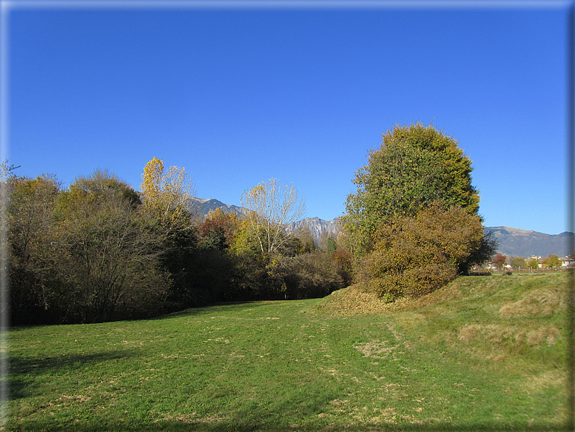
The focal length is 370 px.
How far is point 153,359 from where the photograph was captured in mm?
10812

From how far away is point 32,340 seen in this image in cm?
1350

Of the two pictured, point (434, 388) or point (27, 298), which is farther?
point (27, 298)

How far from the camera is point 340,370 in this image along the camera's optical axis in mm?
10172

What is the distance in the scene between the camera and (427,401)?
7395 millimetres

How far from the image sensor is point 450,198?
2309 cm

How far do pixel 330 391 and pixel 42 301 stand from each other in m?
17.7

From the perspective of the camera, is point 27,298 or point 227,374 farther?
point 27,298

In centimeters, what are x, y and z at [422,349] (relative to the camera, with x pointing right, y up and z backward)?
(417, -410, -1144)

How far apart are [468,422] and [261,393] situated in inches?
160

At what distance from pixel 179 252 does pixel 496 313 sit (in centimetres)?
2465

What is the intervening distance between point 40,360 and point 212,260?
2764cm

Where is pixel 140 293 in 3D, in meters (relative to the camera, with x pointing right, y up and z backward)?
(-9.04, -4.80, -22.84)

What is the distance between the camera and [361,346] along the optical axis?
1291 cm

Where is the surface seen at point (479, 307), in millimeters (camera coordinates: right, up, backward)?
(7006, -3351, -13547)

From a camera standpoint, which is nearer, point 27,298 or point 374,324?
point 374,324

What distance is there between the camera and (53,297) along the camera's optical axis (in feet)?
63.8

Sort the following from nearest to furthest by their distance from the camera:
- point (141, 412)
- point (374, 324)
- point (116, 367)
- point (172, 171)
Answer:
point (141, 412), point (116, 367), point (374, 324), point (172, 171)

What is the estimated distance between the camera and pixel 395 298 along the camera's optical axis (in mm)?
19906

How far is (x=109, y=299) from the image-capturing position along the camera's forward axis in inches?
844

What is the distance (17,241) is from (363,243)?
19003 millimetres

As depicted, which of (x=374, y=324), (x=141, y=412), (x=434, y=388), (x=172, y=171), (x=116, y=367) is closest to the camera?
(x=141, y=412)

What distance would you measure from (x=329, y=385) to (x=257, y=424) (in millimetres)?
2773
